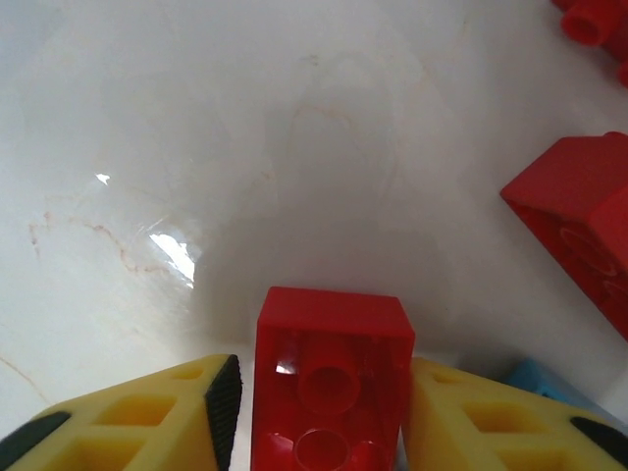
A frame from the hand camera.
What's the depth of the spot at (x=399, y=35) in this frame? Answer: The camera is 8.4 centimetres from the spot at (x=399, y=35).
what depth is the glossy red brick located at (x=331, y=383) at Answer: The glossy red brick located at (x=331, y=383) sits about 8.1 centimetres away.
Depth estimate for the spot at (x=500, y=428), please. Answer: It's roughly 6.9 centimetres from the lens.
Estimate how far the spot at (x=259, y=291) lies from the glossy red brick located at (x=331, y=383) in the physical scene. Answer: It comes to 3.1 centimetres.
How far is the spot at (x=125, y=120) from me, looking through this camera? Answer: Its depth is about 9.0 centimetres.
